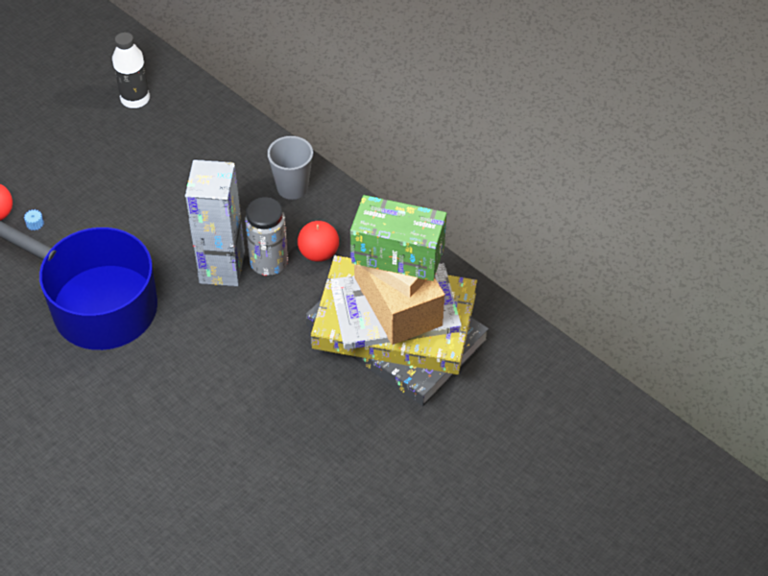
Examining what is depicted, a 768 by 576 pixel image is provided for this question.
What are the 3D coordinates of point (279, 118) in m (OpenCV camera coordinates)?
(-0.248, -0.404, 3.396)

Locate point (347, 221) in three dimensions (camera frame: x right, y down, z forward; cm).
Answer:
(-6.1, -11.0, 235.7)

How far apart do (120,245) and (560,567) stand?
33.32 inches

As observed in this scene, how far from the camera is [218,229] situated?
2163mm

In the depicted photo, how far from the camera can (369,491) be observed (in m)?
2.054

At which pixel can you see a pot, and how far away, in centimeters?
[95,285], 226.9 centimeters

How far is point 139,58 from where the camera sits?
244.0cm

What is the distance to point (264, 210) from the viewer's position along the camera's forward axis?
2198 mm

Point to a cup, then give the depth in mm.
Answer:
[291, 165], 2394 mm

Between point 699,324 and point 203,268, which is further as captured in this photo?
point 699,324

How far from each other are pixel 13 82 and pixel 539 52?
1457 millimetres

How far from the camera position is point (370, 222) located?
2006 millimetres

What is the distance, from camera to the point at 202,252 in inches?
87.11

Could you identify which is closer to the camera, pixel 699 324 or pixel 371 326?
pixel 371 326

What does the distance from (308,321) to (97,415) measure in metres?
0.351

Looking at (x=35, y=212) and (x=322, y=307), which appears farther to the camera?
(x=35, y=212)

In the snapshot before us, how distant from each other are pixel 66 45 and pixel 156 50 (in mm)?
165

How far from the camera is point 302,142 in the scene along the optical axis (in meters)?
2.351

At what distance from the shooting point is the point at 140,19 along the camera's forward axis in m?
3.600
